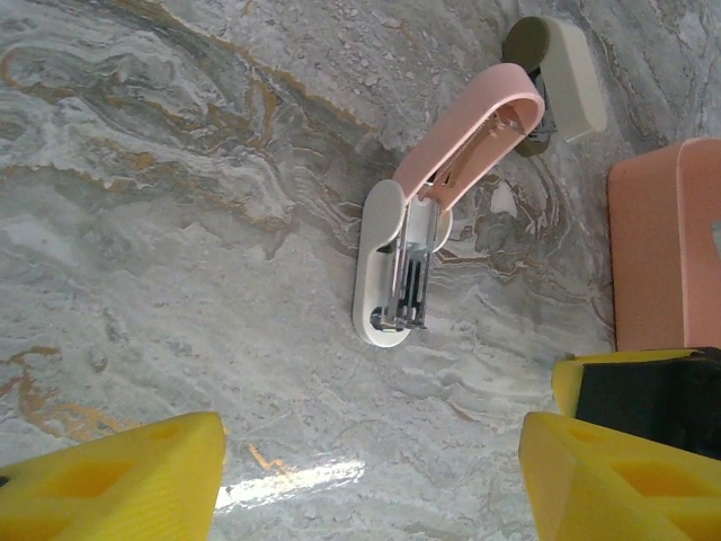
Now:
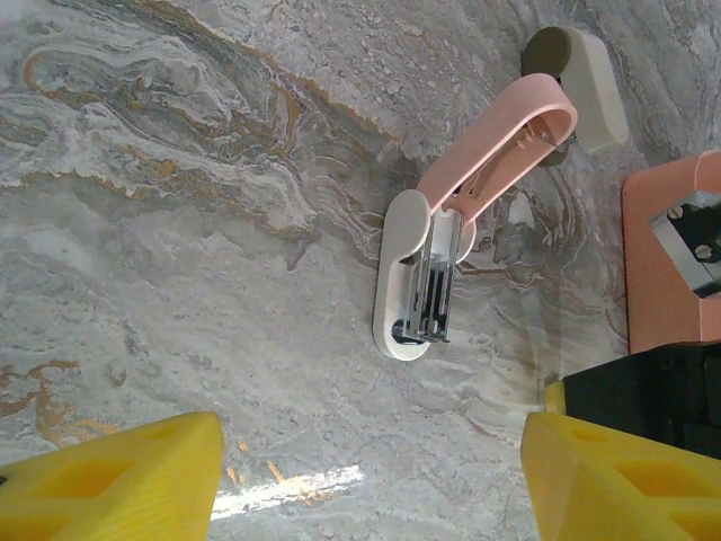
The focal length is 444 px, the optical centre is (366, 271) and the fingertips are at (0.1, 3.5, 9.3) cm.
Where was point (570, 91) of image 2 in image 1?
[549, 80]
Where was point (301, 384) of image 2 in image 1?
[281, 371]
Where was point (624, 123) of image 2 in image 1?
[604, 112]
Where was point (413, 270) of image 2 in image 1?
[391, 258]
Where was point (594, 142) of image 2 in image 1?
[573, 131]
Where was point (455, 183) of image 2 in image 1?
[428, 172]
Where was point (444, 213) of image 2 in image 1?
[420, 202]
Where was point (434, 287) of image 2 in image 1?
[412, 276]
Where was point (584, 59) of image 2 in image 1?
[562, 48]
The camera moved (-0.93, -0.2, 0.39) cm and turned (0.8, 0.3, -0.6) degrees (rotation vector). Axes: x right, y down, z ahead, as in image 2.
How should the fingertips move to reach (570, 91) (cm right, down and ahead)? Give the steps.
Same point in image 1: (549, 80)
Lens distortion: small
With the camera's turn undone = (549, 80) rotated by (-0.8, -0.3, 0.6) degrees = (547, 90)
Disparity in x = 547 - 570 = -23 px
Pixels from centre = 547 - 366 = 181 px
Depth = (focal length * move right - pixels from centre * move ahead) / disparity = (444 * (-0.93) - 181 * 0.39) / (-23) = (-412.92 - 70.59) / (-23) = -483.51 / (-23) = 21.0 cm
Right of the camera ~ 9.8 cm
Down from the camera ~ -8.6 cm
Offset = (right, down, depth) - fingertips = (9.8, -8.6, 21.0) - (0.1, 3.5, 9.3) = (9.7, -12.1, 11.7) cm
Would the fingertips close on that exact spot? no
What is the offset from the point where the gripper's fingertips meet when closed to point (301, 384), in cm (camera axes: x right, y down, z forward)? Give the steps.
Same point in image 1: (281, 371)
Lens distortion: small
With the camera's turn undone = (281, 371) rotated by (-0.8, -0.3, 0.6) degrees = (277, 377)
Disparity in x = 277 - 301 = -24 px
Pixels from centre = 277 - 366 = -89 px
Depth = (focal length * move right - pixels from centre * move ahead) / disparity = (444 * (-0.93) - (-89) * 0.39) / (-24) = (-412.92 - (-34.71)) / (-24) = -378.21 / (-24) = 15.8 cm
Right of the camera = (x - centre x) * depth / focal length = (301 - 366) * 15.8 / 444 = -2.3 cm
Down from the camera = (y - centre y) * depth / focal length = (384 - 271) * 15.8 / 444 = 4.0 cm
Offset = (right, down, depth) - fingertips = (-2.3, 4.0, 15.8) - (0.1, 3.5, 9.3) = (-2.4, 0.5, 6.5) cm
Would the fingertips close on that exact spot? no
